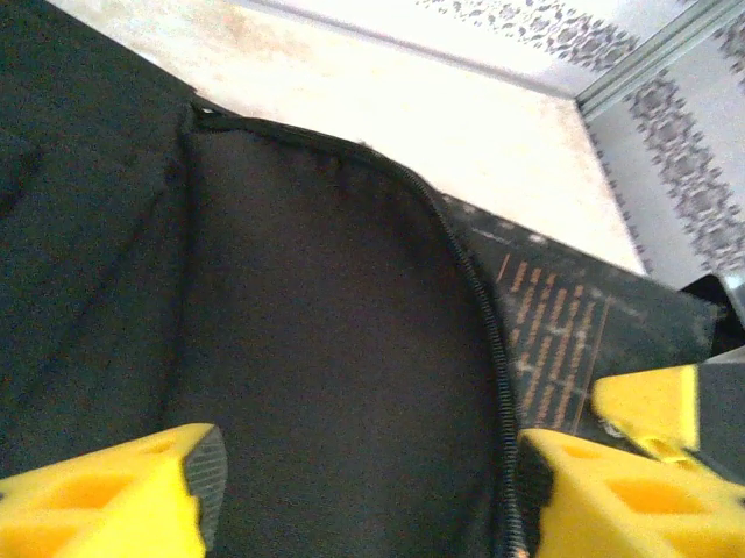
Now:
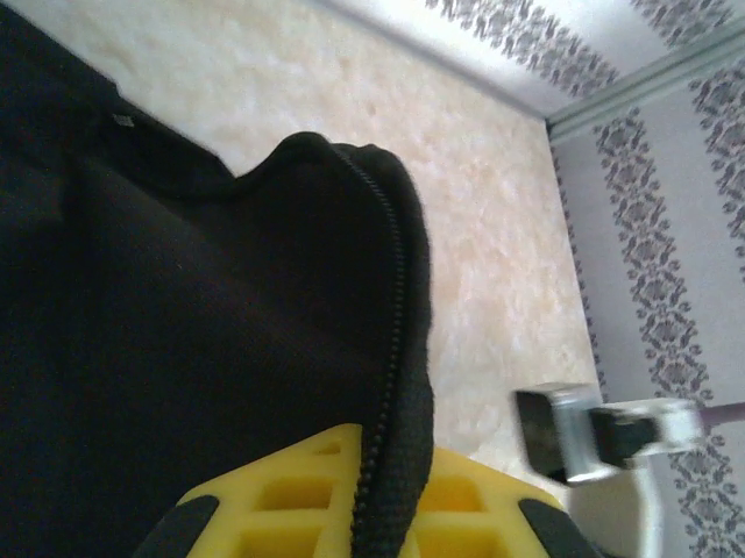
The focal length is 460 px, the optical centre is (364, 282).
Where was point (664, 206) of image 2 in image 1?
[711, 154]
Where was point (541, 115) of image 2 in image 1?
[569, 95]
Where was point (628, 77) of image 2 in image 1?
[648, 41]
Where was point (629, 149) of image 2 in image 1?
[664, 108]
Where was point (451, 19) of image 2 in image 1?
[463, 19]
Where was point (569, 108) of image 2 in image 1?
[596, 83]
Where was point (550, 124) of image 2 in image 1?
[579, 103]
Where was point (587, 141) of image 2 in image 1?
[620, 110]
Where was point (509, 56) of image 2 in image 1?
[524, 43]
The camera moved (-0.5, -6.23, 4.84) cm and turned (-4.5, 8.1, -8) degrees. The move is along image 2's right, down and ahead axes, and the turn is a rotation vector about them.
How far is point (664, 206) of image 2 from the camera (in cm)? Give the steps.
Same point in image 1: (711, 154)
Lens distortion: small
Corrected for the turn = (711, 154) rotated by (4.5, -8.1, 8) degrees = (639, 170)
Shift in y = 170 - 206 = -36 px
Pixels from centre = 170 - 282 = -112 px
Depth = (focal length × move down - pixels from centre × move ahead) / shift = (460 × (-6.23) - (-112) × 4.84) / (-36) = (-2865.8 - (-542.08)) / (-36) = -2323.72 / (-36) = 64.5 cm
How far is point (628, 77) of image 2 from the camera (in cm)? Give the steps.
Same point in image 1: (648, 41)
Lens distortion: small
Corrected for the turn = (648, 41) rotated by (4.5, -8.1, 8) degrees = (605, 51)
Shift in y = 51 - 77 = -26 px
Pixels from centre = 51 - 282 = -231 px
Depth = (focal length × move down - pixels from centre × move ahead) / shift = (460 × (-6.23) - (-231) × 4.84) / (-26) = (-2865.8 - (-1118.04)) / (-26) = -1747.76 / (-26) = 67.2 cm
